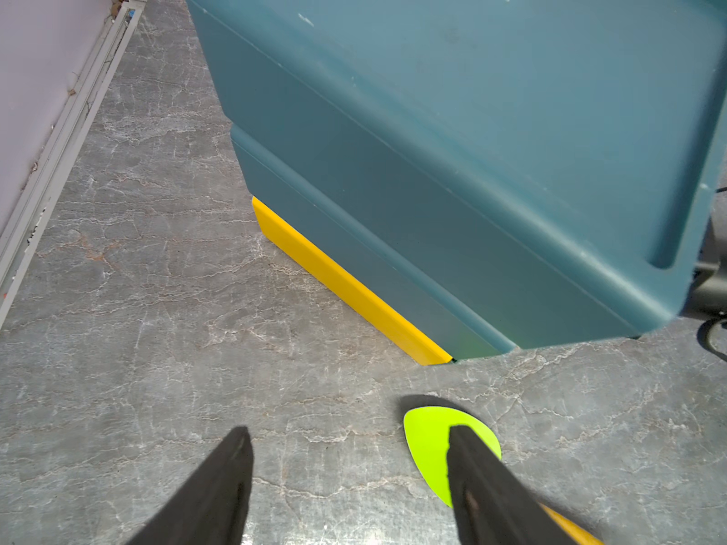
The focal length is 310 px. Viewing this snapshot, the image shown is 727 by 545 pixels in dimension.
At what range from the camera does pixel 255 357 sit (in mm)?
279

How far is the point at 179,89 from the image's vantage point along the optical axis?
353 millimetres

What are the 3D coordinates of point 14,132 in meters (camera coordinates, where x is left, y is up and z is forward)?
(0.383, 0.144, 0.309)

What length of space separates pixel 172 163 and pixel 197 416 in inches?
9.74

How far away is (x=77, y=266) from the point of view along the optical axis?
0.902 feet

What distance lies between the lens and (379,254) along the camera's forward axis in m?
0.184

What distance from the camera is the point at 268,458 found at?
25.7cm

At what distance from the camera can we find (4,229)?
0.293 metres

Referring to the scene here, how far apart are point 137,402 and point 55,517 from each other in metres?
0.088

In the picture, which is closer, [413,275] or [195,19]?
[195,19]

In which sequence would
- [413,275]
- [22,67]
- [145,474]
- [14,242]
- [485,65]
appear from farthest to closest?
1. [22,67]
2. [14,242]
3. [145,474]
4. [413,275]
5. [485,65]

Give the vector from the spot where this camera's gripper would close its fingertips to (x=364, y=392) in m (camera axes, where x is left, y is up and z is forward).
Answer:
(-0.006, -0.055, 0.191)

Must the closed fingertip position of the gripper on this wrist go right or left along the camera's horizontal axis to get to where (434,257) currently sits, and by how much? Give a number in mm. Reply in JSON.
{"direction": "right", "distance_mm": 39}

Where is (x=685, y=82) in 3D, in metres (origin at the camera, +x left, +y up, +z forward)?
(-0.136, 0.076, 0.137)

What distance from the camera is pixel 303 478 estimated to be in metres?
0.258

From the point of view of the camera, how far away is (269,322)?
0.953ft

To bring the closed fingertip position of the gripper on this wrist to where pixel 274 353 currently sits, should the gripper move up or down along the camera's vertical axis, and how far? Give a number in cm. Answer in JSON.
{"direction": "down", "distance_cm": 2.2}

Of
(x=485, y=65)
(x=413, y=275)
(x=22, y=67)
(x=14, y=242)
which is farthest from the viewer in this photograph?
(x=22, y=67)

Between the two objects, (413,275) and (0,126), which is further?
(0,126)

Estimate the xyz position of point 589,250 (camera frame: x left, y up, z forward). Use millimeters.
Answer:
(-70, 7, 99)

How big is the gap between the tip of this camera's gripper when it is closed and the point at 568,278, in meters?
0.088

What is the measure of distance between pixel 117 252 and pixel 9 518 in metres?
0.206

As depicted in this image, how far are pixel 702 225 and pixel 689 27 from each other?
10.6cm

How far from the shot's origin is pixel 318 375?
284 mm

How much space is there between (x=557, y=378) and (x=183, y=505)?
0.355 metres

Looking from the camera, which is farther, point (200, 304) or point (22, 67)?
point (22, 67)

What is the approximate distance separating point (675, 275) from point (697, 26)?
0.135m
